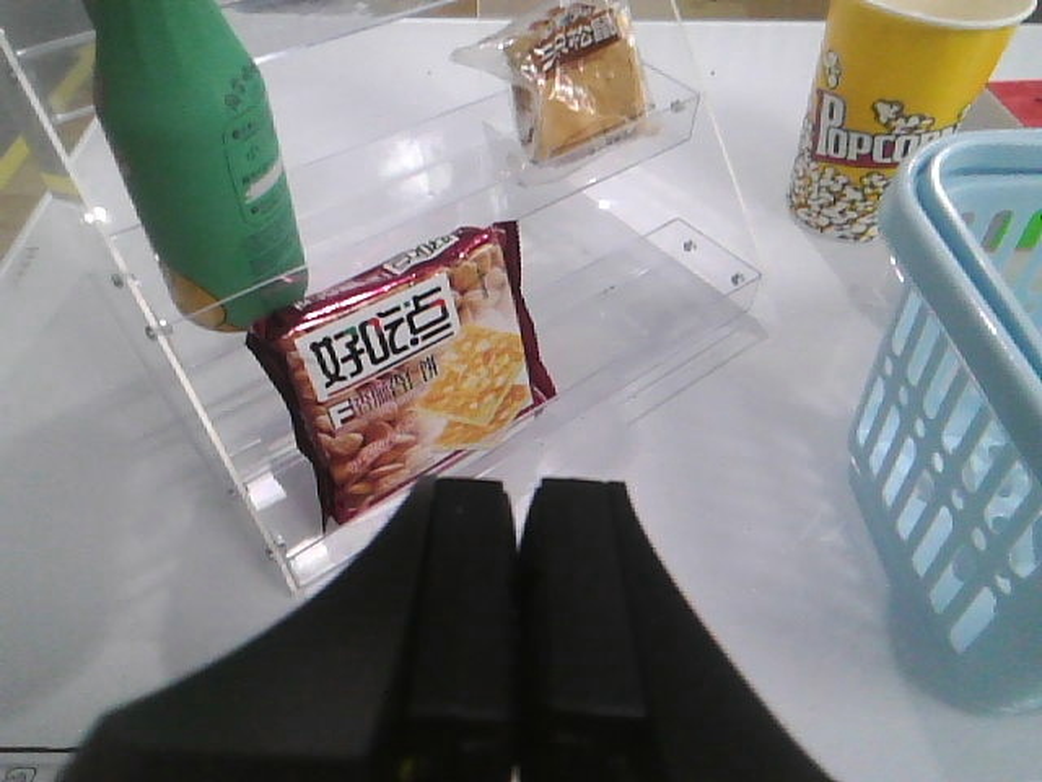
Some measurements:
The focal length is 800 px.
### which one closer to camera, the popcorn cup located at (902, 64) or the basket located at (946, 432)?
It looks like the basket is nearer.

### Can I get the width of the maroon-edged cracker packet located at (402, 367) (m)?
0.135 m or so.

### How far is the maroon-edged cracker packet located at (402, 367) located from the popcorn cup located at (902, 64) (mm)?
I get 356 mm.

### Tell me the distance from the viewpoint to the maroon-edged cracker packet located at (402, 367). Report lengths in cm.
Somewhere near 39.0 cm.

